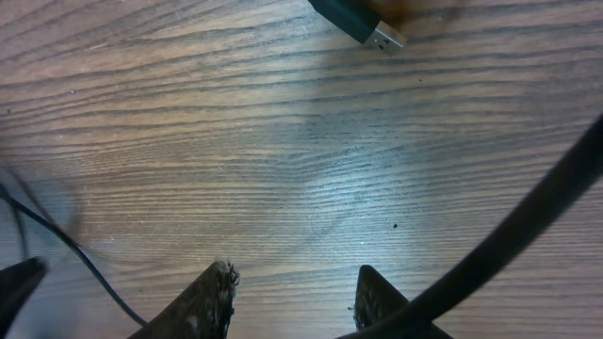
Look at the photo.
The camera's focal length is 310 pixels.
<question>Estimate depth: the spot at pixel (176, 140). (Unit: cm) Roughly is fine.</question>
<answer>18</answer>
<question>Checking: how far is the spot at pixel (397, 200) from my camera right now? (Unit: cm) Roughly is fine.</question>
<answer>17</answer>
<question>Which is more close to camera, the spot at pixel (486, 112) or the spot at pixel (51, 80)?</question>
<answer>spot at pixel (486, 112)</answer>
